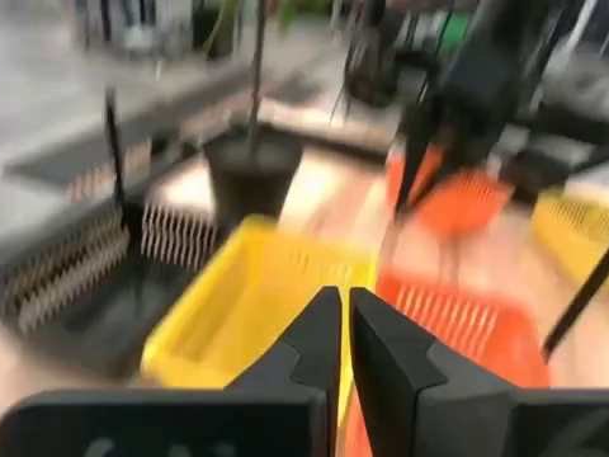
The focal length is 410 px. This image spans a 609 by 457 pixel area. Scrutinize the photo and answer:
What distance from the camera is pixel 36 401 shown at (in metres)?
0.04

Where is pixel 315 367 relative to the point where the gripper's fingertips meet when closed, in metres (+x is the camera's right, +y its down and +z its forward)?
(-0.009, 0.002, -0.046)

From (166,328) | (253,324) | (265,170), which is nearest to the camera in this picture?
(166,328)

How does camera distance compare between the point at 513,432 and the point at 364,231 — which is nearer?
the point at 513,432

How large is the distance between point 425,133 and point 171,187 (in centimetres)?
35.4

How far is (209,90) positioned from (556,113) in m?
2.78

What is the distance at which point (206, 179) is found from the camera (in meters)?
0.57

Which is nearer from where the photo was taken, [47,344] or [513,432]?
[513,432]

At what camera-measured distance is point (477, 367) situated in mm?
63

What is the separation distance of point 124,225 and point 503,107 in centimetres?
33.3

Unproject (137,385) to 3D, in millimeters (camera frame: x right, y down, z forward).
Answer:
(-121, 114, 296)

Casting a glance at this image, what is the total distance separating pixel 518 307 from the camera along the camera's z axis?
0.968 feet

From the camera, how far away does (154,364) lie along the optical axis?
21.4 centimetres

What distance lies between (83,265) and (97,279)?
0.70 inches

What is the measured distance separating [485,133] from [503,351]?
0.17 metres

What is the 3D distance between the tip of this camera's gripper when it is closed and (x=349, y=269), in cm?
22.3

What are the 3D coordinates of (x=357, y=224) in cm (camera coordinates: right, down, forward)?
(6.8, -0.6, 53.4)

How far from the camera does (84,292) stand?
34.9 centimetres

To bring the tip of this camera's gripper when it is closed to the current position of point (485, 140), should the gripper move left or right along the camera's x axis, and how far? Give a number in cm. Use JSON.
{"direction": "right", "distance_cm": 12.6}

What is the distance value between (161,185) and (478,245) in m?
0.42

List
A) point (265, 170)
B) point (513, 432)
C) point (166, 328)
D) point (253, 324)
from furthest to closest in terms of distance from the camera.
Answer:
point (265, 170), point (253, 324), point (166, 328), point (513, 432)

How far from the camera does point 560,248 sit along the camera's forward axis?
527mm

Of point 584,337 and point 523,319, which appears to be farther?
point 584,337

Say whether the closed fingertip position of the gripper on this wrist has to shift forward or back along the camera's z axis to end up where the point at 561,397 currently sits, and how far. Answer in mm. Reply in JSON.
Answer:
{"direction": "back", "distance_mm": 75}

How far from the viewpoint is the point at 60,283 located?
334mm

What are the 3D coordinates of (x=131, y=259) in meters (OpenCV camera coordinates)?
(-0.165, 0.030, 0.392)

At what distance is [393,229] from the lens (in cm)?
53.7
